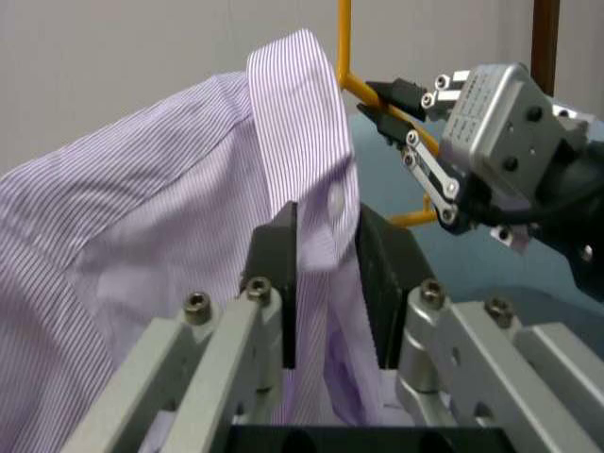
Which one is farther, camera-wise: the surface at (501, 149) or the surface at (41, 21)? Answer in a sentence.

For the surface at (501, 149) versus the surface at (41, 21), the deeper object is the surface at (41, 21).

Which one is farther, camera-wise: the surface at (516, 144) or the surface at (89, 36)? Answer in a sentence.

For the surface at (516, 144) versus the surface at (89, 36), the deeper object is the surface at (89, 36).

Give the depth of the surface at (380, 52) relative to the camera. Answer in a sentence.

The photo places the surface at (380, 52) at a depth of 73.2 cm.

